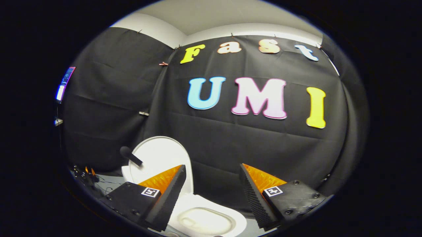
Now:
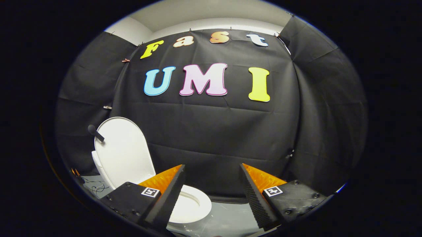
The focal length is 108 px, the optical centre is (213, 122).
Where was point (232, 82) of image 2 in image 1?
[291, 103]
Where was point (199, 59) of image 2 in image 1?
[253, 71]
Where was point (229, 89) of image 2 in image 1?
[288, 112]
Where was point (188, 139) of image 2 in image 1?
[237, 163]
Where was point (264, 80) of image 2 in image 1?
[322, 103]
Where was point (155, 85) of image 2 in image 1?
[201, 97]
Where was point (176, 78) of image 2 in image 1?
[227, 92]
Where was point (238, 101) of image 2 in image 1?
[295, 127]
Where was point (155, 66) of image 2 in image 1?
[200, 75]
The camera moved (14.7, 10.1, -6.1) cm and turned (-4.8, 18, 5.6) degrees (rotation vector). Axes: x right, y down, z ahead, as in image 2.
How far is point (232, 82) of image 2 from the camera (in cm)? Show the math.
Same point in image 1: (291, 103)
Lens distortion: too large to triangulate
Estimated depth ~ 71.2 cm
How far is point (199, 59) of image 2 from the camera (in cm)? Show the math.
Same point in image 1: (253, 71)
Lens distortion: too large to triangulate
Estimated depth ~ 76.1 cm
